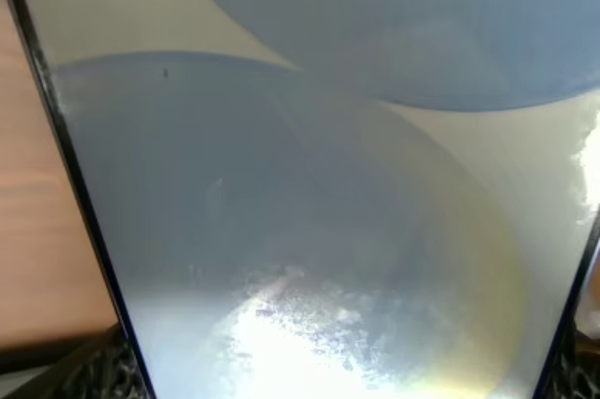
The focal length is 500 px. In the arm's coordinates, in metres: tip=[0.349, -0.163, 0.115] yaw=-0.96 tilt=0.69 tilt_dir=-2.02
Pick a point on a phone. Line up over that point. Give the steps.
Phone: pixel (347, 79)
Where the gripper would land: (349, 350)
Offset right in the image ≈ 0.008 m
Offset up in the image ≈ 0.053 m
Image right, in the arm's axes = (cos(yaw), sin(yaw)) = (cos(-0.96), sin(-0.96)) = (0.574, -0.819)
Image up, in the arm's axes = (-sin(yaw), cos(yaw)) = (0.819, 0.574)
Move = offset right × image right + offset up × image up = 0.008 × (0.574, -0.819) + 0.053 × (0.819, 0.574) = (0.048, 0.024) m
New position = tip + move = (0.349, -0.163) + (0.048, 0.024) = (0.397, -0.139) m
Distance to move = √(0.048² + 0.024²) = 0.054 m
Lined up to begin with (within 0.02 m)? 0.054 ≥ 0.02, so no
